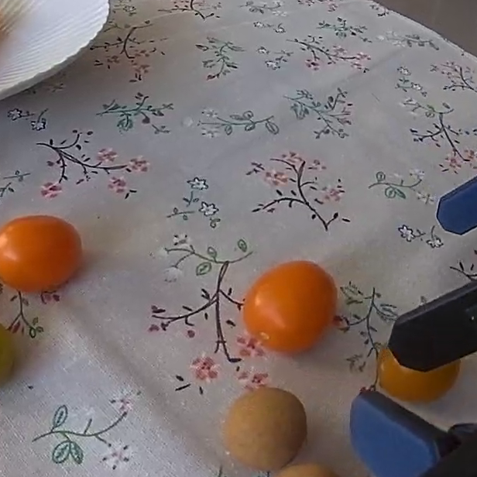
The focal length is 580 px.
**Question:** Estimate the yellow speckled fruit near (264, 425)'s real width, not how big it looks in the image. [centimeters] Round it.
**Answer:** 3 cm

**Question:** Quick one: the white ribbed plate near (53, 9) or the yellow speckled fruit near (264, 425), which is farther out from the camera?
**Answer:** the white ribbed plate

